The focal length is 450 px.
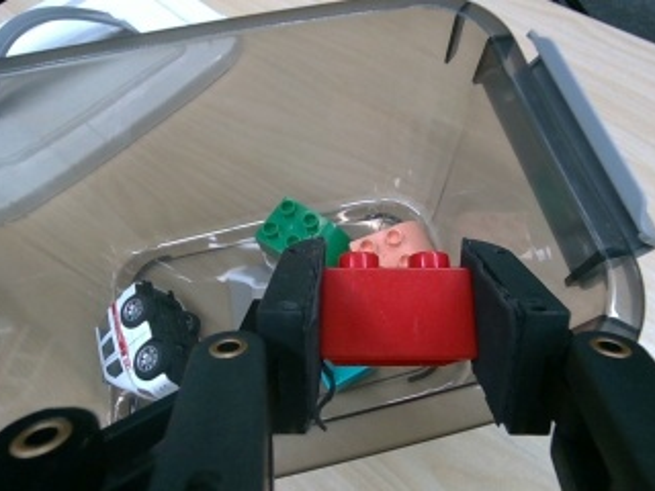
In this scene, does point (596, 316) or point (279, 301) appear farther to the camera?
point (596, 316)

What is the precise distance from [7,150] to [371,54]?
0.16 metres

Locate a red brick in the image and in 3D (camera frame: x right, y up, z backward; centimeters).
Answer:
[394,307], at (1.4, -1.3, -9.3)

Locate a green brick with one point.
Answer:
[299, 230]

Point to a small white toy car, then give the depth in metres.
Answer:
(142, 338), 0.210 metres

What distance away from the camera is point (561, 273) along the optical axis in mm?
145

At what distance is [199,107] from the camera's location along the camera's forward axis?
21.3 centimetres

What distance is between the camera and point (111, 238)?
0.27 metres

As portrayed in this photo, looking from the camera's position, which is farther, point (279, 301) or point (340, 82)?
point (340, 82)

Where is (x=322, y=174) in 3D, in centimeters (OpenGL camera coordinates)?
(-0.3, 4.3, -27.1)

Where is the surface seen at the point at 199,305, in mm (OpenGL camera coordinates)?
(-74, -35, -264)

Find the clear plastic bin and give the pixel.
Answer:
(539,166)

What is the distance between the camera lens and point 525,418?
77 millimetres

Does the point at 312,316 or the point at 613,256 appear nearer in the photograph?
the point at 312,316

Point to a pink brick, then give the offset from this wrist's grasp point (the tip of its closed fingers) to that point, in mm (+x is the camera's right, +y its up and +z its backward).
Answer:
[389,244], offset (19, 9, -134)

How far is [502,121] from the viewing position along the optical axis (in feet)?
0.56

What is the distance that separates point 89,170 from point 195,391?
200mm

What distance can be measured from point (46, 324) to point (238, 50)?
0.18 m

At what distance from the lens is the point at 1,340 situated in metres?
0.24

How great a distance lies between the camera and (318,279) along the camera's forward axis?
0.291ft

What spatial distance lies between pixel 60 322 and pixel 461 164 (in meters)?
0.24

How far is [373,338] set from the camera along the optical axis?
0.299 ft
